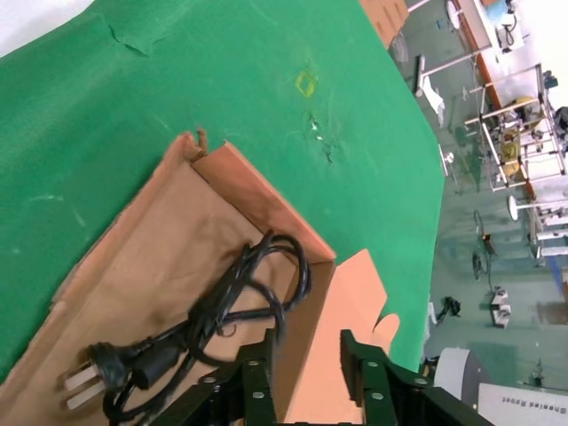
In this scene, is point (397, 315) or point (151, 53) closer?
point (151, 53)

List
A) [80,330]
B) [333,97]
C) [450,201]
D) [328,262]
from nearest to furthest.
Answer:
[80,330] → [328,262] → [333,97] → [450,201]

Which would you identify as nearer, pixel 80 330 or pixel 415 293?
pixel 80 330

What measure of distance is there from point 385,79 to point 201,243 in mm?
535

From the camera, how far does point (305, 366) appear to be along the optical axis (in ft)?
1.05

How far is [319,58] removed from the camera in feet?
1.71

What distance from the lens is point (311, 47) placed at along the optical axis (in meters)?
0.51

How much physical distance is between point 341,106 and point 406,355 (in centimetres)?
40.5

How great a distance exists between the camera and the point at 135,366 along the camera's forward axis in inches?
8.99

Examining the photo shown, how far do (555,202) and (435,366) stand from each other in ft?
13.59

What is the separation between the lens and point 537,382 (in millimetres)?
4032

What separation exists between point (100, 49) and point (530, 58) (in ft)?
16.90

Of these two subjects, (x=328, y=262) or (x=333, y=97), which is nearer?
(x=328, y=262)

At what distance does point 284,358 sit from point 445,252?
280.8 cm

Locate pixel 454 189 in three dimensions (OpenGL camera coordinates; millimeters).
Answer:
(1601, 243, -3281)

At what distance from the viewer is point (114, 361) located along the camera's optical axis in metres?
0.22

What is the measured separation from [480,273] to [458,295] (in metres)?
0.69

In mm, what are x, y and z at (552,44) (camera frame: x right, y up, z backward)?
(2995, 1914, -3865)

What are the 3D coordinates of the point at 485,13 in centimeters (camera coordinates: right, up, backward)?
(140.0, 141.6, -241.6)

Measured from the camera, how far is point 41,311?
224 millimetres

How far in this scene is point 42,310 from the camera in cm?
22.4

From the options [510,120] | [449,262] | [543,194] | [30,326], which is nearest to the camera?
[30,326]

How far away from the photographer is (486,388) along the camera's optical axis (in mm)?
2011
